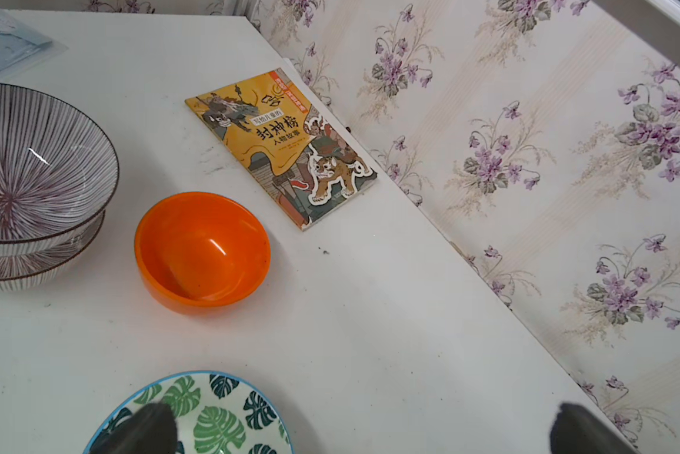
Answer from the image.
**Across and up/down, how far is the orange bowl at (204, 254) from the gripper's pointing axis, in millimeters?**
It's 150 mm left and 128 mm down in the gripper's frame.

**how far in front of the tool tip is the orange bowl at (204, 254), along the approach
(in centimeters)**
25.8 cm forward.

